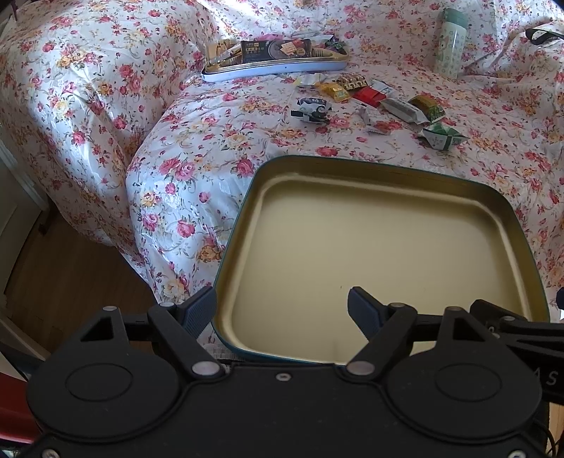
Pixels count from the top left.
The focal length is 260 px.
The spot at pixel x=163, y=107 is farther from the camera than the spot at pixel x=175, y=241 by 12.6cm.
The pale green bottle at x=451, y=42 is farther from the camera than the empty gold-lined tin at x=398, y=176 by 12.8cm.
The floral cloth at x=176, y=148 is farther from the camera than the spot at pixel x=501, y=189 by 8.2cm.
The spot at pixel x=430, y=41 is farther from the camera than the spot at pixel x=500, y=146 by 16.8cm.
